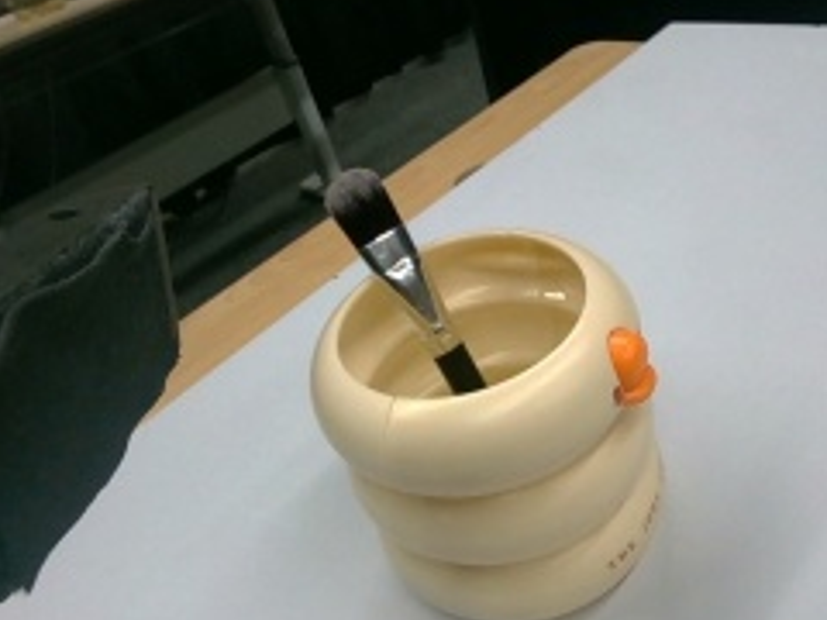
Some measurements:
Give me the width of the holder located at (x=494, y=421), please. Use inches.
approximately 4 inches
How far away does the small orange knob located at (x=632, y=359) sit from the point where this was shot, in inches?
approximately 8 inches
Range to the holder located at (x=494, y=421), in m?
approximately 0.20 metres
